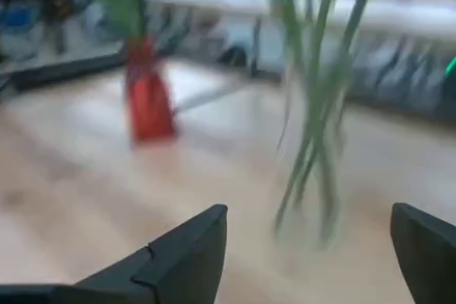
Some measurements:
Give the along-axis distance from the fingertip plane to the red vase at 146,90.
I'd say 270 millimetres.
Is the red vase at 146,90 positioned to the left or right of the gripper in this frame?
That's left.
